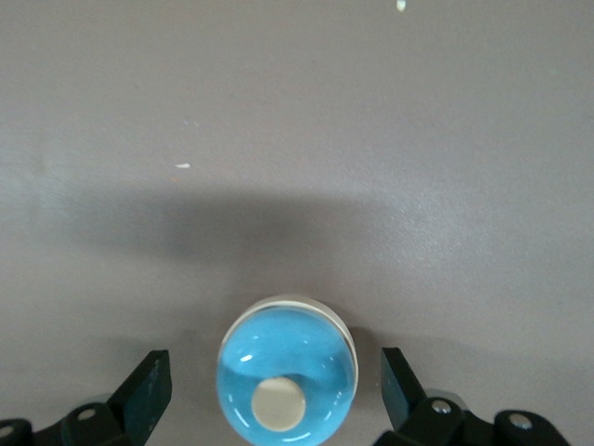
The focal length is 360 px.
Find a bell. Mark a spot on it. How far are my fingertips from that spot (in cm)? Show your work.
Where the fingertips would meet: pixel (275, 355), depth ~ 16.4 cm
Bell: pixel (287, 380), depth ~ 13.4 cm
Ahead = object depth - fingertip depth = 13.4 - 16.4 = -3.0 cm
Right of the fingertips ~ 0.6 cm
Down from the fingertips ~ -0.2 cm
Distance = sqrt(ahead**2 + right**2 + down**2) = sqrt((-3.0)**2 + 0.6**2 + (-0.2)**2) = 3.1 cm
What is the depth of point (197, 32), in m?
0.17
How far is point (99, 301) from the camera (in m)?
0.18
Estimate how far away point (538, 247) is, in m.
0.16
